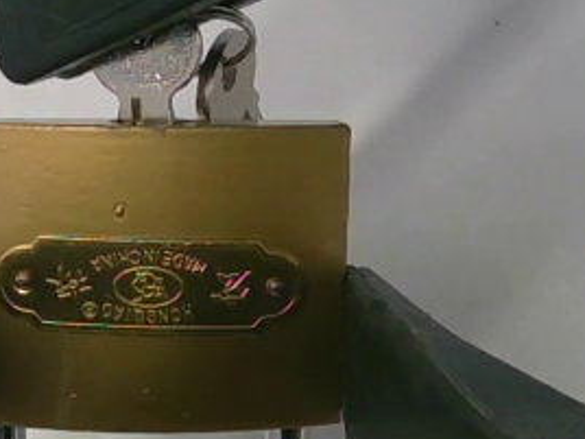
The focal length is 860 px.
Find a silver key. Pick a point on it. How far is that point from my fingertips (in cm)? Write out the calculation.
Where the fingertips would meet: pixel (146, 276), depth ~ 15.0 cm
Silver key: pixel (147, 75), depth ~ 14.4 cm
Forward = object depth - fingertip depth = 14.4 - 15.0 = -0.6 cm
Right of the fingertips ~ 0.0 cm
Down from the fingertips ~ -3.4 cm
Straight-line distance = sqrt(forward**2 + right**2 + down**2) = sqrt((-0.6)**2 + 0.0**2 + (-3.4)**2) = 3.5 cm
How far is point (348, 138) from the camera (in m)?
0.137
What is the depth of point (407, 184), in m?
0.231
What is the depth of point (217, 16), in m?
0.137
